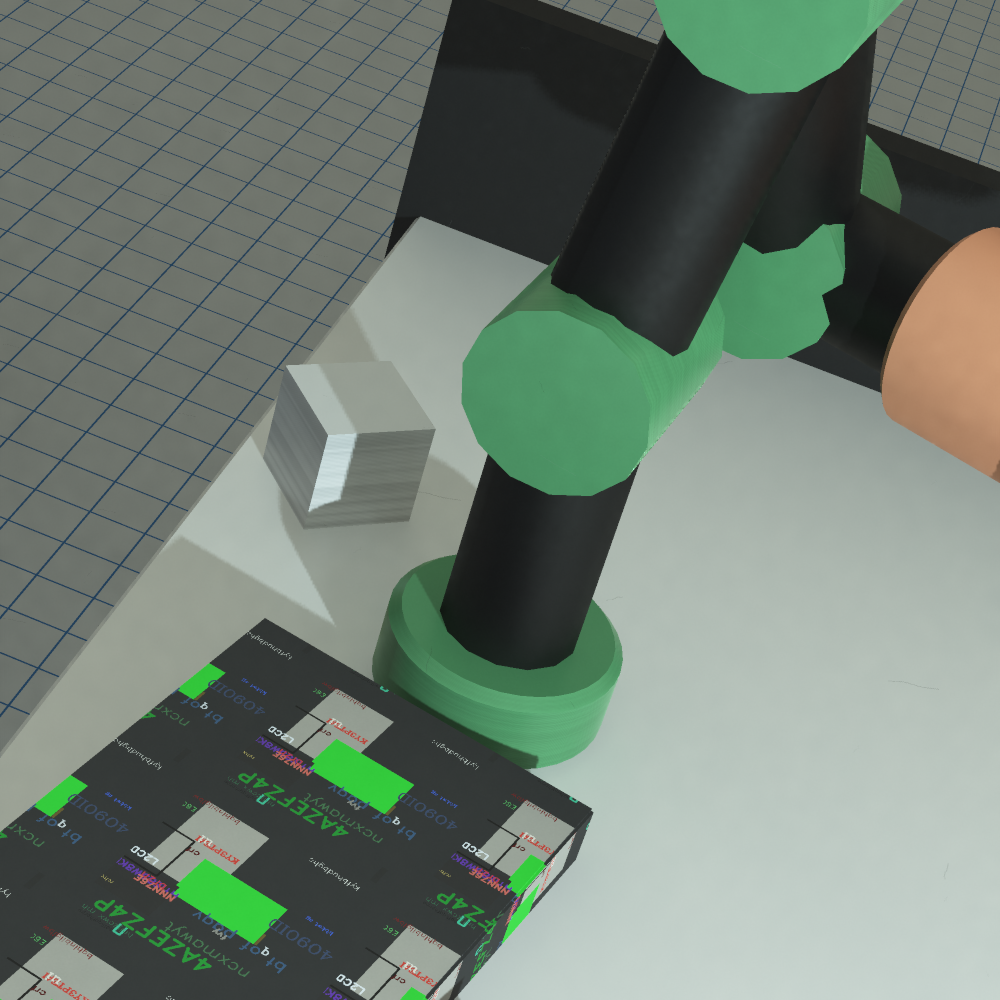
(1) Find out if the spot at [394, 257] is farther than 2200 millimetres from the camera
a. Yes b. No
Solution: b
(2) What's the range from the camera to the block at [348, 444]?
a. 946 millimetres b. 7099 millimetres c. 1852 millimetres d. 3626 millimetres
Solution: a
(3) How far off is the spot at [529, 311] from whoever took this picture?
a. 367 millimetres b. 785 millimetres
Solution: b
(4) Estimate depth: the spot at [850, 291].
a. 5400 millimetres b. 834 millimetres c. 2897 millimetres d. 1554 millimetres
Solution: b
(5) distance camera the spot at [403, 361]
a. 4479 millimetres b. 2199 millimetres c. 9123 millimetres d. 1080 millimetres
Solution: d
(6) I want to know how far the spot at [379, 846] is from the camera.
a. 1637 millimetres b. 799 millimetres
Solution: b
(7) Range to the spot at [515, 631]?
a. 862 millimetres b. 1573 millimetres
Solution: a
